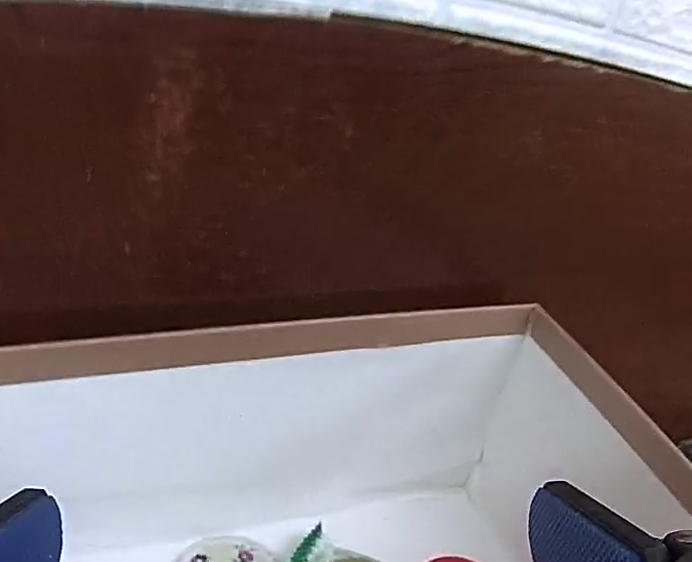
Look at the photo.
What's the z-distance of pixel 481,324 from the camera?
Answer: 332 mm.
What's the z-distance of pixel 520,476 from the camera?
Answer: 356 mm.
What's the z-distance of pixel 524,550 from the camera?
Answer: 355 mm.
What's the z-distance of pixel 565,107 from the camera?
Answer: 308 mm.
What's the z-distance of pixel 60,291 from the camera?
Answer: 252 mm.
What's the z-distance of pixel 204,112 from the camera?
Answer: 245 mm.
